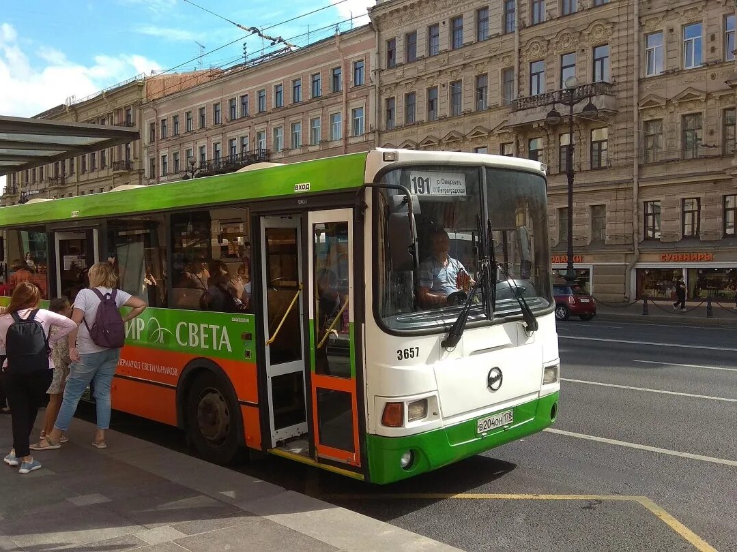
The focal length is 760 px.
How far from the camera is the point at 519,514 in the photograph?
18.8 ft

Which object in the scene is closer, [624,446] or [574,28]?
[624,446]

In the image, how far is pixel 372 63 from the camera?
45450 millimetres

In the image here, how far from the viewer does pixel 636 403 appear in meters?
9.79

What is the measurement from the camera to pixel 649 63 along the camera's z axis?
34042 millimetres

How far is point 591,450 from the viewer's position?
24.6 feet

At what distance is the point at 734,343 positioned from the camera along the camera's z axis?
17.6 m

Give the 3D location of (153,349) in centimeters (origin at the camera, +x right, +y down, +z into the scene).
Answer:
(-224, 77, 783)

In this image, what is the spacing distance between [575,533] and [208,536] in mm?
2495

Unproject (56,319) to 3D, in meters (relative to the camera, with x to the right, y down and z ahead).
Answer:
(-2.68, 0.37, 6.42)

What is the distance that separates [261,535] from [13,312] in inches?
118

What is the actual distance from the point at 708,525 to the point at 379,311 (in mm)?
2748

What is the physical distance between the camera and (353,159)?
574 centimetres

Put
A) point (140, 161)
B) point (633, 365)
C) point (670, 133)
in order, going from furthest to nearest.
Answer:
point (140, 161)
point (670, 133)
point (633, 365)

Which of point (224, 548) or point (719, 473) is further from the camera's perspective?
point (719, 473)

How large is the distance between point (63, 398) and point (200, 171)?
5138cm

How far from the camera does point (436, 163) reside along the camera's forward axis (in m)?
5.83

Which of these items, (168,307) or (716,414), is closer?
(168,307)

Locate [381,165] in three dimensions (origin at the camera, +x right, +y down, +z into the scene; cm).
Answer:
(9, -81, 554)

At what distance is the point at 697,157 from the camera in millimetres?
32762

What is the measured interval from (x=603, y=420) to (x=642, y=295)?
1073 inches

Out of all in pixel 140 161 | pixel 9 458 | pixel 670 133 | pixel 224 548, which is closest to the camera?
pixel 224 548

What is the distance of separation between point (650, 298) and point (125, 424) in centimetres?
2906
